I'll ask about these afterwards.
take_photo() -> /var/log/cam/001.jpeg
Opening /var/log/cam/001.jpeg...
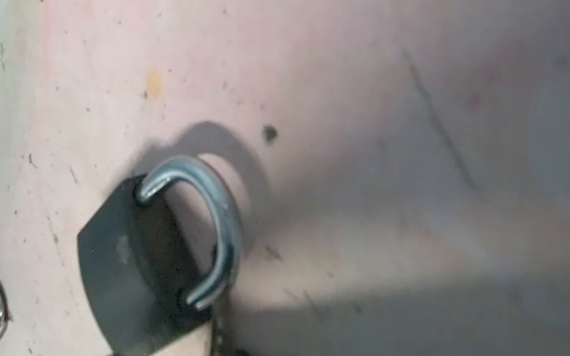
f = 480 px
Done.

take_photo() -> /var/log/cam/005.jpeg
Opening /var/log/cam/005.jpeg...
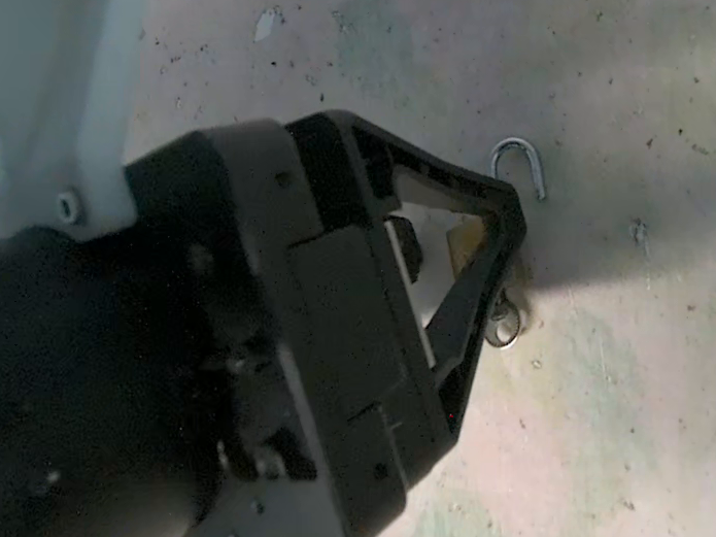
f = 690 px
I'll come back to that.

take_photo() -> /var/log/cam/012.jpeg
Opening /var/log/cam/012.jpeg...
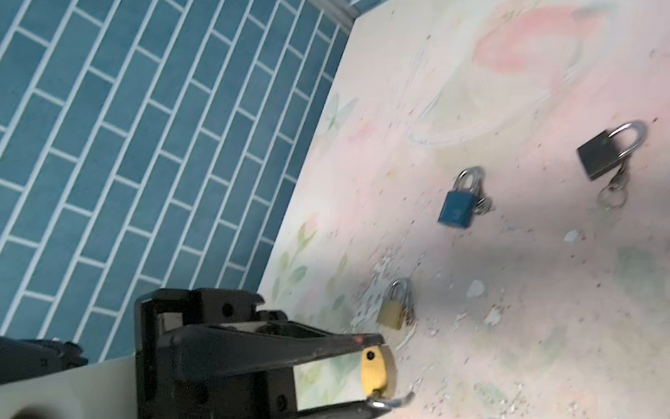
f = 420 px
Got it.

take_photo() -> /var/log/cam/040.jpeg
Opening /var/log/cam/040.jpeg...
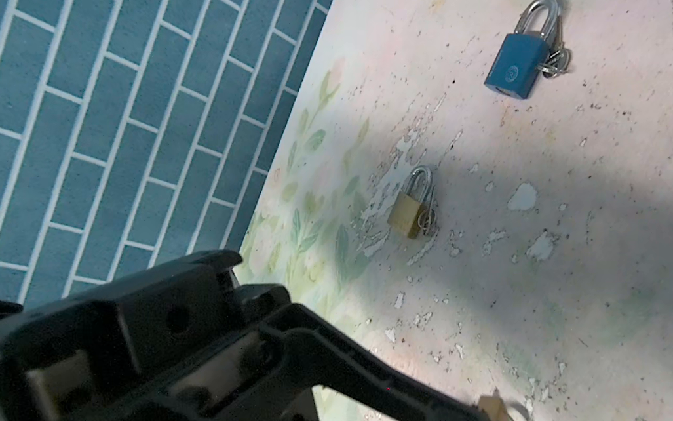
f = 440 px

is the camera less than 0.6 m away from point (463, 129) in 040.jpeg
Yes

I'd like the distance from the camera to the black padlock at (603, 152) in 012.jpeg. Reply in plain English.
The depth is 0.313 m.

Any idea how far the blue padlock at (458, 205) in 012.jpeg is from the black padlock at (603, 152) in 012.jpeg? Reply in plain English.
Roughly 0.148 m in a straight line.

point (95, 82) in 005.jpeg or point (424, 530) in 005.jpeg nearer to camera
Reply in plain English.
It looks like point (95, 82) in 005.jpeg is nearer.

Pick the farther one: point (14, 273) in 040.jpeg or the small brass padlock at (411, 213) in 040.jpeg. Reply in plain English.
That would be point (14, 273) in 040.jpeg.

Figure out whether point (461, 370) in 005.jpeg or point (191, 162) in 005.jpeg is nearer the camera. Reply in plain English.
Going with point (191, 162) in 005.jpeg.

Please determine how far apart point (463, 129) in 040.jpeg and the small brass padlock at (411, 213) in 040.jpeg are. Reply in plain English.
~0.071 m

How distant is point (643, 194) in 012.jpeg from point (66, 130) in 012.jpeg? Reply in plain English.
Approximately 0.754 m.

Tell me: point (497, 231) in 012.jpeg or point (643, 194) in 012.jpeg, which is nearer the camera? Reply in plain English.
Point (643, 194) in 012.jpeg is the nearer one.

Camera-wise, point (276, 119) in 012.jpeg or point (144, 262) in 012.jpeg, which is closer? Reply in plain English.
Should be point (144, 262) in 012.jpeg.

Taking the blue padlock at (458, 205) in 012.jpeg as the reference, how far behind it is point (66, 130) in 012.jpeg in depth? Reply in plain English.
0.295 m behind.

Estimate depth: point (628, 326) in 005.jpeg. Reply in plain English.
Looks like 0.173 m.

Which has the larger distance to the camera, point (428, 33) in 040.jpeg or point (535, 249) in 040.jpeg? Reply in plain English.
Point (428, 33) in 040.jpeg is more distant.

